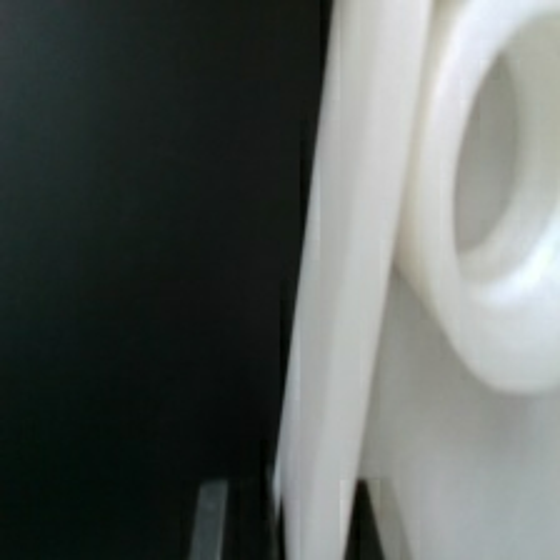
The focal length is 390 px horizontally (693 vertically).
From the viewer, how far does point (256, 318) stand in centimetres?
9.7

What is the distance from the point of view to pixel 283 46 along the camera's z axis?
87 mm

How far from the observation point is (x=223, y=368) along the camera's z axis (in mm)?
98

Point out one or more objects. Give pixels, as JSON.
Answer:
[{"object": "round socket", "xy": [501, 201]}]

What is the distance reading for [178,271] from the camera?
3.58 inches

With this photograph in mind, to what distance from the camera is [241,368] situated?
9.8 centimetres

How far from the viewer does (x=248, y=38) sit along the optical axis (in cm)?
8.5

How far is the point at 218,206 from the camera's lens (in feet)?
0.295
